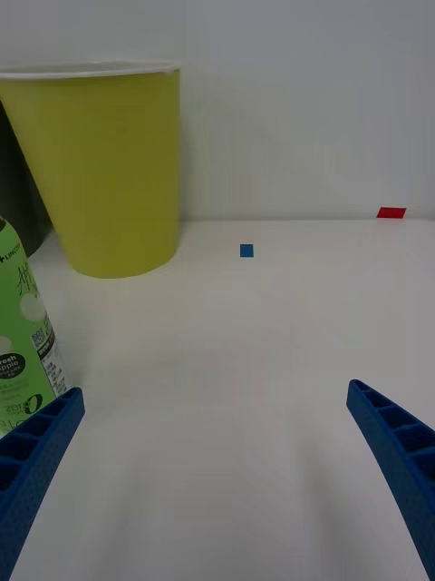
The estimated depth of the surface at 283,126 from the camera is 20.3 inches.
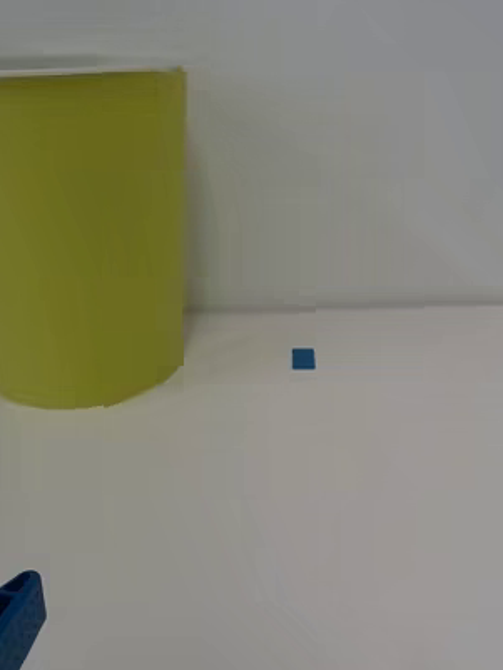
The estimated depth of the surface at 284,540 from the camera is 14.0 inches.
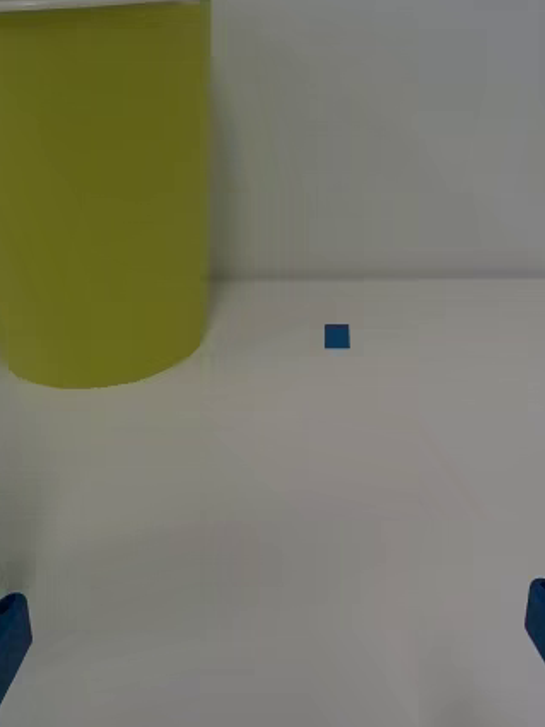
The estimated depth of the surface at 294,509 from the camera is 14.0 inches.
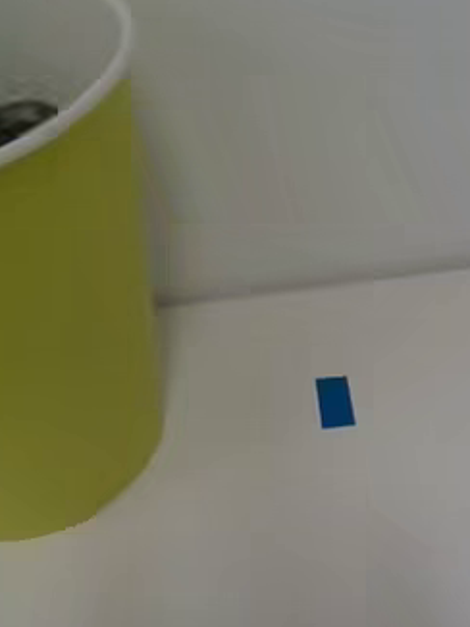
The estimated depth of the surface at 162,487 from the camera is 16.4 inches.
